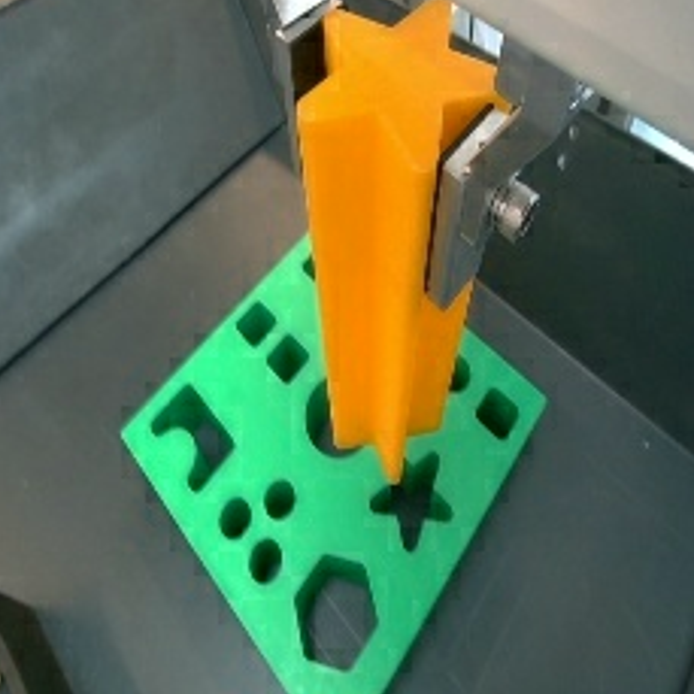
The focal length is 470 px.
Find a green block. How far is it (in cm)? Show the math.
Position in the image: (525, 407)
Edge pixels: (159, 388), (460, 558)
Span in pixels = √((460 - 159)² + (558 - 388)²) = 346 px
Physical span ≈ 24.4 cm
Depth = focal length × physical span / span in pixels = 470 × 24.4 / 346 = 33.1 cm
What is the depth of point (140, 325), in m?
0.46
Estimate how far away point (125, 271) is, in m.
0.49
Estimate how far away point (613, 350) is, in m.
0.39
